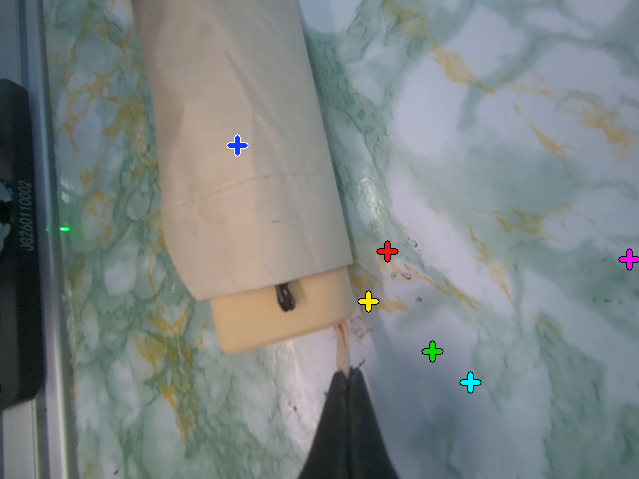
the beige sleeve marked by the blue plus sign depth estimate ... 112 mm
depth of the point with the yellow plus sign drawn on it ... 120 mm
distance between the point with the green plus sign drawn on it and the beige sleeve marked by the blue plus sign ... 114 mm
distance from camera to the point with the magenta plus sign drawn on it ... 98 mm
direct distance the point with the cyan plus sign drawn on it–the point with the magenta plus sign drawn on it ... 78 mm
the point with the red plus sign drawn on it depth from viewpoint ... 122 mm
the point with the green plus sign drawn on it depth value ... 110 mm
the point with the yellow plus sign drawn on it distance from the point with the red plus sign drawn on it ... 23 mm
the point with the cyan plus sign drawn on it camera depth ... 105 mm
